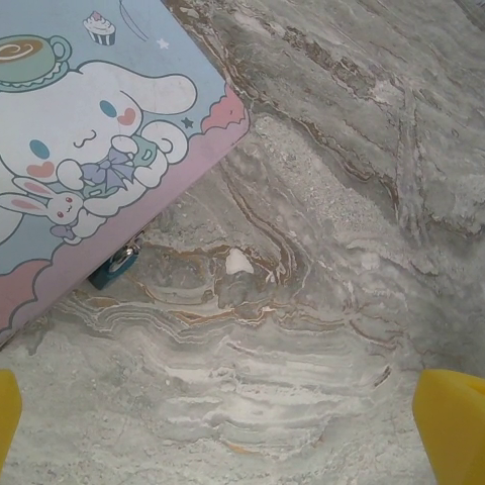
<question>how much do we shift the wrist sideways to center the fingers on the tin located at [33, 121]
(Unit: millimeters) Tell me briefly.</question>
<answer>Roughly 68 millimeters left.</answer>
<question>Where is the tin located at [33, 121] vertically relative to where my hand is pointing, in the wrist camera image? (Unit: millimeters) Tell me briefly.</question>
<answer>Nudge it 49 millimeters up.</answer>
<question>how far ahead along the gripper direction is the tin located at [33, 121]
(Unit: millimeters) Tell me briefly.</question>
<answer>Estimated 82 millimeters.</answer>
